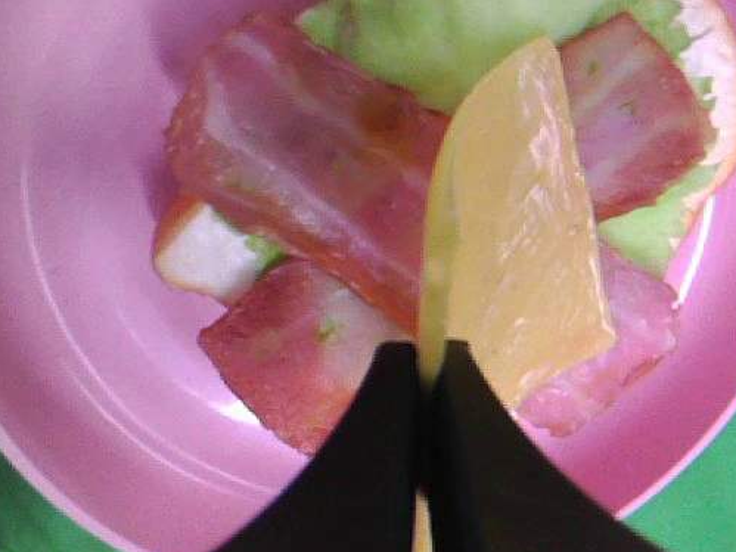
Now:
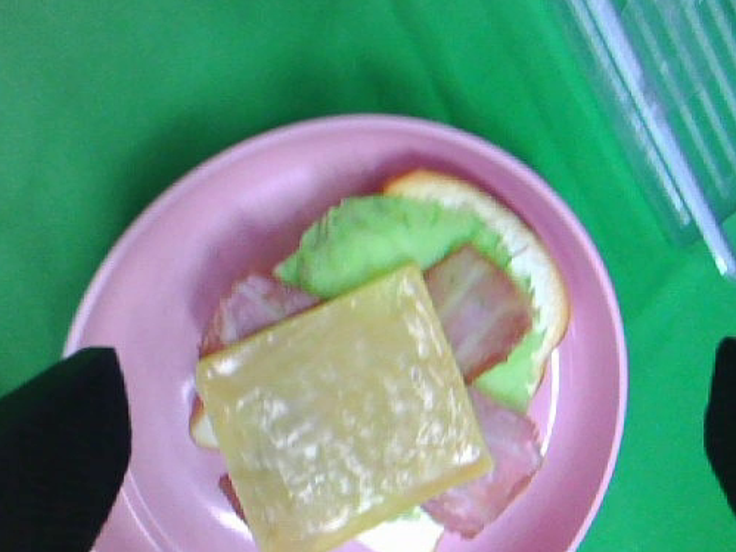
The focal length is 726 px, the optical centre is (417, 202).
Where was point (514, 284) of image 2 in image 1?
[687, 87]
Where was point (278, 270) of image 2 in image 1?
[304, 21]
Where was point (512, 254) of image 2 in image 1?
[690, 38]
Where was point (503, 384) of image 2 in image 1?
[639, 234]
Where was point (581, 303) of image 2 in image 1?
out of view
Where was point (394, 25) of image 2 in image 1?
out of view
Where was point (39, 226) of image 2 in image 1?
out of view
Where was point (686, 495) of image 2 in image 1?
out of view
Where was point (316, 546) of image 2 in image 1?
hidden
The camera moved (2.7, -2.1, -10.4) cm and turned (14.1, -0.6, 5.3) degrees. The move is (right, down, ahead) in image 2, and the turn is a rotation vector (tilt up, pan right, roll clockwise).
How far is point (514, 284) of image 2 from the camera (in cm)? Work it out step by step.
Same point in image 1: (687, 87)
Lens distortion: small
With the camera's turn undone = (687, 87) rotated by (-14.1, 0.6, -5.3) degrees = (689, 242)
Shift in x = 689 - 514 = 175 px
Pixels from centre = 689 - 417 = 272 px
Depth = (focal length * move right - pixels from centre * move ahead) / shift = (726 * 2.7 - 272 * (-10.4)) / 175 = (1960.2 - (-2828.8)) / 175 = 4789 / 175 = 27.4 cm
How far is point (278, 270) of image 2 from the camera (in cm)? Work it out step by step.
Same point in image 1: (304, 21)
Lens distortion: small
With the camera's turn undone = (304, 21) rotated by (-14.1, 0.6, -5.3) degrees = (307, 214)
Shift in y = 214 - 270 = -56 px
Pixels from centre = 214 - 202 = 12 px
Depth = (focal length * move down - pixels from centre * move ahead) / shift = (726 * (-2.1) - 12 * (-10.4)) / (-56) = (-1524.6 - (-124.8)) / (-56) = -1399.8 / (-56) = 25.0 cm
